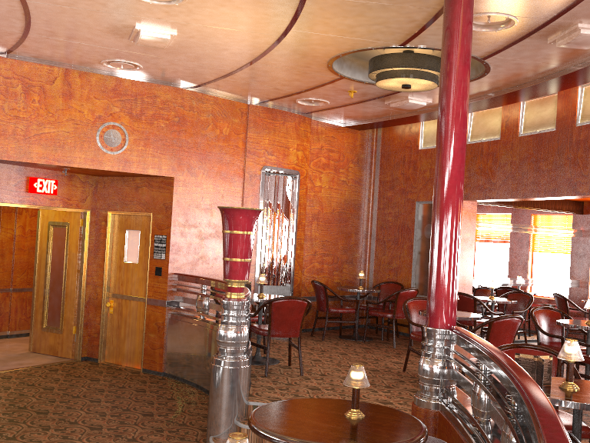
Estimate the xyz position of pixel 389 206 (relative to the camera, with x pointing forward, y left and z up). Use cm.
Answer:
(1079, -149, 24)

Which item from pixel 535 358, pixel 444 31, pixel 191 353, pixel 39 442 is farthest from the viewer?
pixel 191 353

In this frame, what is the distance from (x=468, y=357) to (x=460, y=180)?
1202 millimetres

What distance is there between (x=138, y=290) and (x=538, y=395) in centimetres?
688

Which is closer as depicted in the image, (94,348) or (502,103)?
(502,103)

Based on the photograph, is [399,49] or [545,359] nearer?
[545,359]

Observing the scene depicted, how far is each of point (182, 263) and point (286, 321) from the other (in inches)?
87.0

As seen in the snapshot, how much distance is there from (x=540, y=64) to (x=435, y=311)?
10.5 ft

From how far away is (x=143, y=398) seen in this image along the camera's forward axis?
7226 mm

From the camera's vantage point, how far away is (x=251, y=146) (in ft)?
30.3

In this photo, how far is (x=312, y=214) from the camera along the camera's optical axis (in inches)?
400

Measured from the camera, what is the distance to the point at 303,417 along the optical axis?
3224mm

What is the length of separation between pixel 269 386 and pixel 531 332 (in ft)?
18.3

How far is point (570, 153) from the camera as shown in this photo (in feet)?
25.3

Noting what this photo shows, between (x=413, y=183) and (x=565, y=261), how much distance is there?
2800mm

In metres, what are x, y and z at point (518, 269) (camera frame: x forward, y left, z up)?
(10.24, -3.38, -0.73)

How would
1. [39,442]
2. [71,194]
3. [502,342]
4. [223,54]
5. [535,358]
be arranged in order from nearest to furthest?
[535,358] < [39,442] < [502,342] < [223,54] < [71,194]

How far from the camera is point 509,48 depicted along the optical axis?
19.9ft

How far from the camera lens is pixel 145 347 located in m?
8.55

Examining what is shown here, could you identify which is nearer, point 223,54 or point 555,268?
point 223,54

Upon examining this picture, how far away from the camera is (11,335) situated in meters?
10.4

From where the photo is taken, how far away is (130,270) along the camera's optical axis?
29.1 ft

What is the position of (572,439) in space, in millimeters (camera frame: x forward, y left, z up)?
(3050, -1253, -983)
